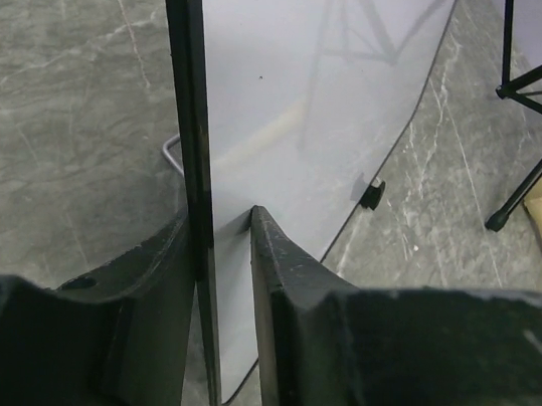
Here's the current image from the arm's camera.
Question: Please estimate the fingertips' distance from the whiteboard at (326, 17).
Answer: It's 8.0 cm.

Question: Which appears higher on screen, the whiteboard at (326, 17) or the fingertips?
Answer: In the picture, the whiteboard at (326, 17) appears higher than the fingertips.

